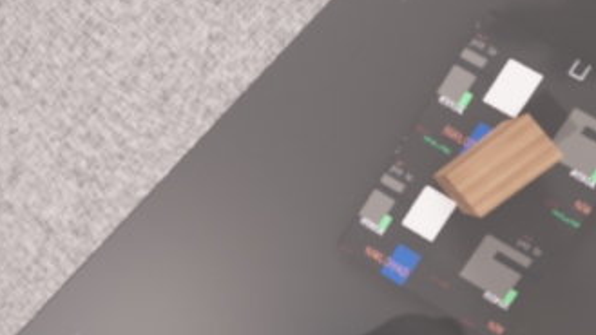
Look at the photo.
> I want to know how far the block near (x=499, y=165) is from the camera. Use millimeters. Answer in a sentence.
The depth of the block near (x=499, y=165) is 386 mm.
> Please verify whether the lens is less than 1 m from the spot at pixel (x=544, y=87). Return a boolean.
True
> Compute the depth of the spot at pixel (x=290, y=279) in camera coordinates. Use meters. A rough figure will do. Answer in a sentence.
The distance between the lens and the spot at pixel (x=290, y=279) is 0.45 m.
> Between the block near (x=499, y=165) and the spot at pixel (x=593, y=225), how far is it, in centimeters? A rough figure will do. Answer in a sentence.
In the real scene, the spot at pixel (x=593, y=225) and the block near (x=499, y=165) are separated by 11 cm, point to point.
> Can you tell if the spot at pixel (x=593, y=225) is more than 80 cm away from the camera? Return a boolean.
False
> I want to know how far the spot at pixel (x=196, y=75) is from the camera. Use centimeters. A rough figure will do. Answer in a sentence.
Along the camera's viewing axis, the spot at pixel (x=196, y=75) is 122 cm out.
